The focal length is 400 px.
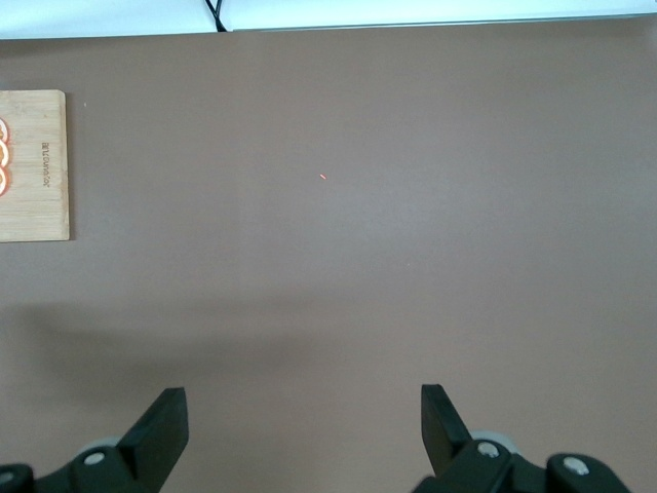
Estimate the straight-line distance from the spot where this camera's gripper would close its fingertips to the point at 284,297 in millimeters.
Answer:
478

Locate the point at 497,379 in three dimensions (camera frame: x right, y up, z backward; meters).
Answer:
(0.268, -0.211, -0.636)

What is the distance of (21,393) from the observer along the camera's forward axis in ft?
2.094

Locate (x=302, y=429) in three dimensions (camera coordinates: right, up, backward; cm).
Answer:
(-4.6, -29.2, -63.7)

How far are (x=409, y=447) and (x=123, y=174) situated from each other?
63.7 cm

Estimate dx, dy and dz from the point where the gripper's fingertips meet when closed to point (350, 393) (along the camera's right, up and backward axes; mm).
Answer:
(42, -174, -473)

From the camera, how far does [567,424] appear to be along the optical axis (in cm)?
63.5

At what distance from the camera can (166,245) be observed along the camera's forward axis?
2.093ft

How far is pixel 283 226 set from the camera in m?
0.637

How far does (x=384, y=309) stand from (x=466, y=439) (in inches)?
20.72

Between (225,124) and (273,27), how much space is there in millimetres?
176

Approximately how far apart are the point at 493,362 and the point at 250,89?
1.924ft

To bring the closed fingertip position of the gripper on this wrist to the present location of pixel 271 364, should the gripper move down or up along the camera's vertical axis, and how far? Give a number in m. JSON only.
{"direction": "down", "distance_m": 0.126}

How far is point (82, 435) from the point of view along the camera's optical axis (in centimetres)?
63.8

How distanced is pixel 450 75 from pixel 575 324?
0.449m

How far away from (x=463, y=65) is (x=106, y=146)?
0.592 metres

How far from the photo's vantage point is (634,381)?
2.083ft

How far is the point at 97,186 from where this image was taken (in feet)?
2.093

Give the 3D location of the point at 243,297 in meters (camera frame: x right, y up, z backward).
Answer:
(-0.140, -0.079, -0.638)

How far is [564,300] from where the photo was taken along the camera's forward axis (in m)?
0.635

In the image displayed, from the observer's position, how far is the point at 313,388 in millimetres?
637

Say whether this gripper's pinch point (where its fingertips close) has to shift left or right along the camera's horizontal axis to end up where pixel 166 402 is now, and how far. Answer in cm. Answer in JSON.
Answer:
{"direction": "left", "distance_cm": 4.6}
